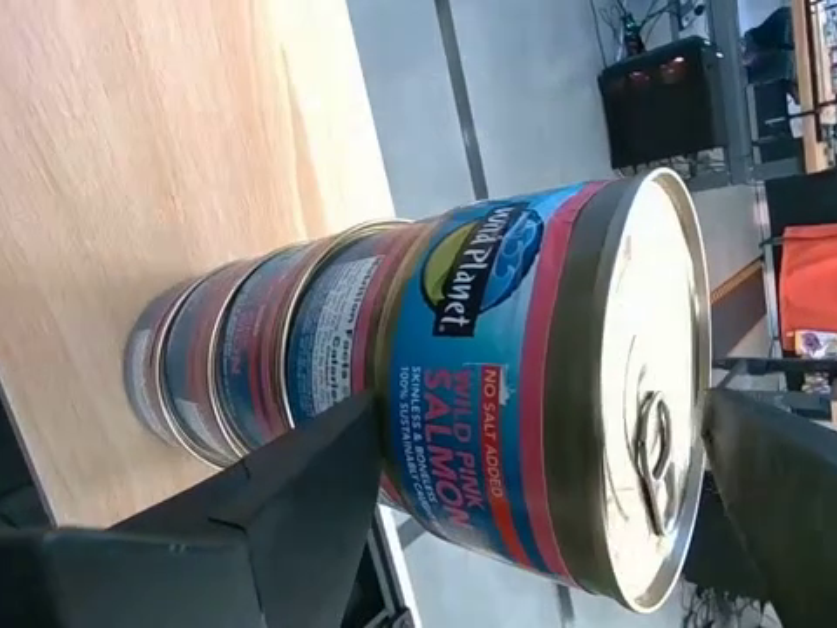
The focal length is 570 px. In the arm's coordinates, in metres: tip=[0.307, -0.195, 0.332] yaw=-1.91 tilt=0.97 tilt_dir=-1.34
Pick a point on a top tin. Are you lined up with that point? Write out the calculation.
Top tin: at (539, 377)
Going straight down, the gripper lands at: (554, 410)
Error right in the image ≈ -0.015 m
Error up in the image ≈ 0.006 m
Image right, in the arm's axes = (cos(yaw), sin(yaw)) = (cos(-1.91), sin(-1.91)) = (-0.333, -0.943)
Image up, in the arm's axes = (-sin(yaw), cos(yaw)) = (0.943, -0.333)
Move = error right × image right + error up × image up = -0.015 × (-0.333, -0.943) + 0.006 × (0.943, -0.333) = (0.011, 0.012) m
Goal = tip + move = (0.307, -0.195) + (0.011, 0.012) = (0.318, -0.183) m
Length of the move = √(0.011² + 0.012²) = 0.016 m
Lined up (within 0.02 m)? 0.016 < 0.02, so yes
